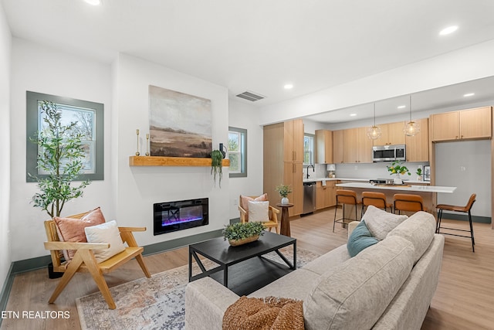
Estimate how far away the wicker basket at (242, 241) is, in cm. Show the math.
Opposite edges: (228, 242), (259, 237)
Actual size ~ 34.1 cm
Apparent size = sqrt((259 - 228)**2 + (242 - 237)**2) = 31 px
Focal length ~ 230 px
Distance from the camera = focal length * actual size / apparent size = 230 * 34.1 / 31 = 253.0 cm
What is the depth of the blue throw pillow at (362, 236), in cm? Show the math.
Opposite edges: (349, 257), (375, 237)
Actual size ~ 29.3 cm
Apparent size = sqrt((375 - 349)**2 + (257 - 237)**2) = 33 px
Distance from the camera = focal length * actual size / apparent size = 230 * 29.3 / 33 = 204.2 cm
